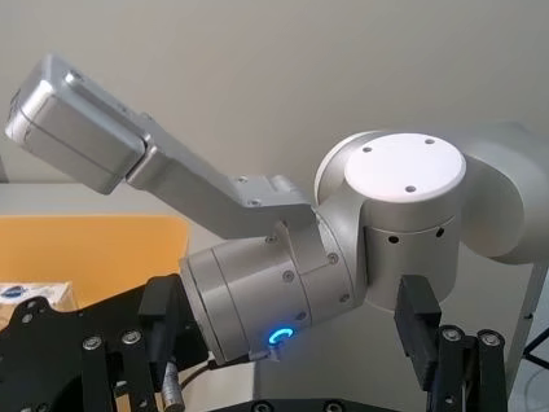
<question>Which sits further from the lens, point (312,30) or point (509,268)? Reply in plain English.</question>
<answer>For point (509,268) versus point (312,30), the deeper object is point (509,268).</answer>
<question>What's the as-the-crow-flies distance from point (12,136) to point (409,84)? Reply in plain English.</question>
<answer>The straight-line distance between point (12,136) and point (409,84) is 66.4 centimeters.</answer>
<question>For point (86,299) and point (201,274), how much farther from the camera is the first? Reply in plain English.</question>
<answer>The difference in camera distance, point (86,299) minus point (201,274), is 27.5 centimeters.</answer>
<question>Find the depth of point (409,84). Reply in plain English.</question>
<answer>The image puts point (409,84) at a depth of 74.1 centimeters.</answer>
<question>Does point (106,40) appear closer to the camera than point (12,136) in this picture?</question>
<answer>no</answer>
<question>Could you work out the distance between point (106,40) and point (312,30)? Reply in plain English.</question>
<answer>The 3D distance between point (106,40) and point (312,30) comes to 27.9 centimeters.</answer>
